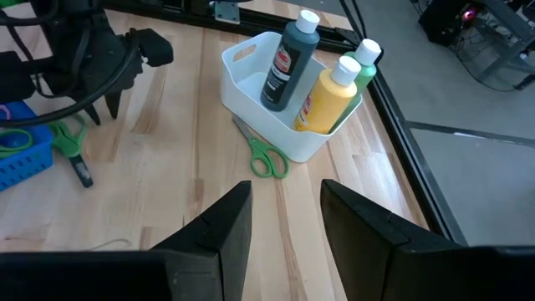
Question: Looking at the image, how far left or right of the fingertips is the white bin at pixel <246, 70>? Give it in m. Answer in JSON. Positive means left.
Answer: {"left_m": 0.045}

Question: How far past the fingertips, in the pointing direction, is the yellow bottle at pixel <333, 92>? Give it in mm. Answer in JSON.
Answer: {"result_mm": 215}

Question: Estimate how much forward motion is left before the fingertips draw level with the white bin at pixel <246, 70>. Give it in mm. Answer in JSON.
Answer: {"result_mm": 391}

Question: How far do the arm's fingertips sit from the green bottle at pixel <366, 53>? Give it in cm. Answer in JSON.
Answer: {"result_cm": 29.5}

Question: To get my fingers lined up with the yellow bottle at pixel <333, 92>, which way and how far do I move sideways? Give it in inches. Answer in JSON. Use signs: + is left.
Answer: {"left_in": -2.6}

